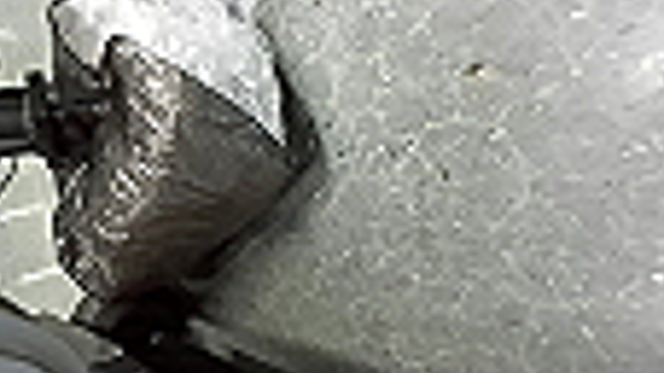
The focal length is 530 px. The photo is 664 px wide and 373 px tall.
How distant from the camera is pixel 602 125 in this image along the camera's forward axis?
326 millimetres

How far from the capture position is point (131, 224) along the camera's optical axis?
0.413 metres

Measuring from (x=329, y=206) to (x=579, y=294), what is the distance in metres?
0.208

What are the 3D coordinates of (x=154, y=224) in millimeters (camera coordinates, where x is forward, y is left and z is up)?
(418, 145, -31)

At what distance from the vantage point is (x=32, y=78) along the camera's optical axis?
0.468 meters

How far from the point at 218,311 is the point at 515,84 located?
1.373 feet

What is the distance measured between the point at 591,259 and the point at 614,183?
5.0 cm

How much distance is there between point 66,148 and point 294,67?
0.755ft

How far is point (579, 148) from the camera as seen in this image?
33.6cm

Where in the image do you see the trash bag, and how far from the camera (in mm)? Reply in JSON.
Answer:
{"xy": [171, 160], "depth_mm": 379}

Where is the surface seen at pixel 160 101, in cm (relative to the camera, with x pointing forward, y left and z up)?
(36.4, 12.2, 6.0)

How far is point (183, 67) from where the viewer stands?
14.91 inches

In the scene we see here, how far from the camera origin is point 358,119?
1.428ft

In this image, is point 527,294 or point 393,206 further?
point 393,206

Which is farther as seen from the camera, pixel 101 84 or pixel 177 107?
pixel 101 84

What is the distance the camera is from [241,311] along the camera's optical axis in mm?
581

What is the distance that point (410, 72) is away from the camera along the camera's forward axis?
39.8cm

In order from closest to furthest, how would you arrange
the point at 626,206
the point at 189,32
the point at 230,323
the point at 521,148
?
the point at 626,206 < the point at 521,148 < the point at 189,32 < the point at 230,323
